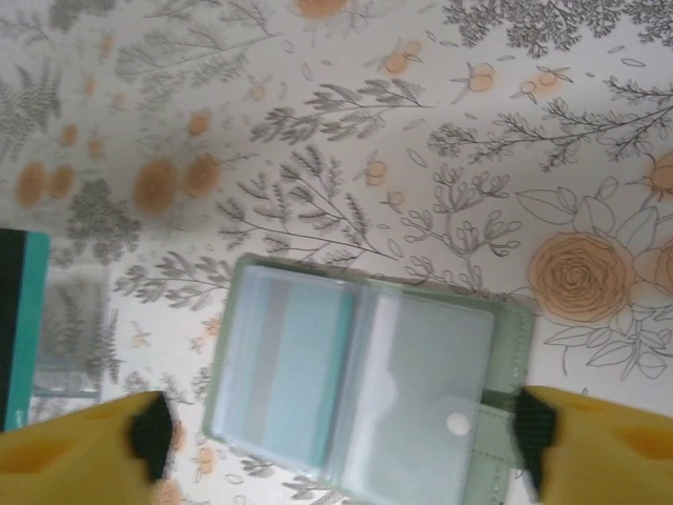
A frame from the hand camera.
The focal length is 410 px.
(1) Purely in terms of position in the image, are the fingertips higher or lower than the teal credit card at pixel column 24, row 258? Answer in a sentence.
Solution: In the image, the fingertips appear lower than the teal credit card at pixel column 24, row 258.
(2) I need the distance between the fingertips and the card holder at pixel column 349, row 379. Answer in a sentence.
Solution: Right now, the card holder at pixel column 349, row 379 is 11 cm from the gripper tips.
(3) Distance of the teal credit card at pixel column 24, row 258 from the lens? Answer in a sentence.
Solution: By my estimate, the teal credit card at pixel column 24, row 258 is 12 cm from the camera.
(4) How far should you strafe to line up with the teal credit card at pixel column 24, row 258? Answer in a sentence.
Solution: The left/right gap between the gripper fingers and the teal credit card at pixel column 24, row 258 measures 9 cm to the left.
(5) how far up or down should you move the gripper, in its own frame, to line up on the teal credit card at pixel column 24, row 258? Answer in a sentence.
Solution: For the arm to point straight at the teal credit card at pixel column 24, row 258, its up/down shift in the gripper's own frame is 2 cm up.
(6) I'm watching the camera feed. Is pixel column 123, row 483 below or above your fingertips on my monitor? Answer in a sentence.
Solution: In the image, pixel column 123, row 483 is below the fingertips.
